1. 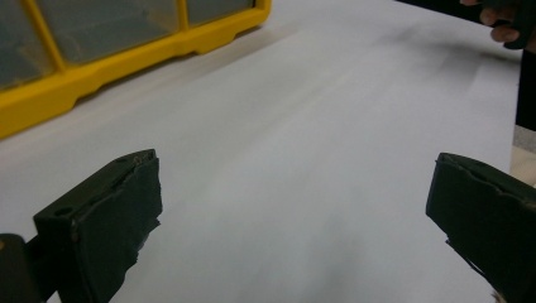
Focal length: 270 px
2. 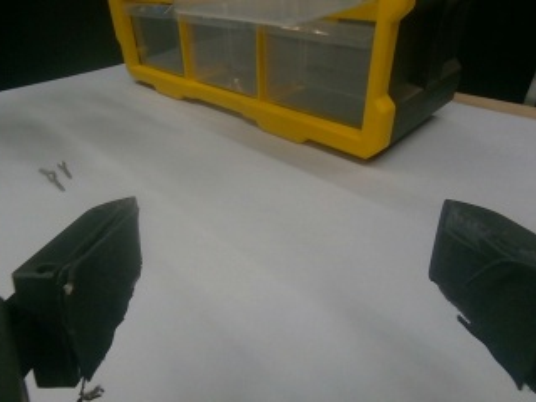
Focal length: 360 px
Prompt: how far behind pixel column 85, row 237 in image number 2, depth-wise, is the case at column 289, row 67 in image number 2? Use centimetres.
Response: 25.1 cm

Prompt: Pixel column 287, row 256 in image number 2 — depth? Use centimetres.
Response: 21.8 cm

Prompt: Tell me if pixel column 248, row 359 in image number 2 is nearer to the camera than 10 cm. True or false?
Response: false

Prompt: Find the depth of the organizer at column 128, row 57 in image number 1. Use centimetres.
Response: 23.6 cm

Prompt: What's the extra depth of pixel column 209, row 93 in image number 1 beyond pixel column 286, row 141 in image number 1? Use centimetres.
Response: 3.5 cm

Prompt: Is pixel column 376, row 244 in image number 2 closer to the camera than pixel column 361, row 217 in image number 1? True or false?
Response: false

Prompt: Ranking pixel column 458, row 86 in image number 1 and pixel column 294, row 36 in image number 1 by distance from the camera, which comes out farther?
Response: pixel column 294, row 36 in image number 1

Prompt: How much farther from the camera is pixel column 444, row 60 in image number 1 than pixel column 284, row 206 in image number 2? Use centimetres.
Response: 9.8 cm

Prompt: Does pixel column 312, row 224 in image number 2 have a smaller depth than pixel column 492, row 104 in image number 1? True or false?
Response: true

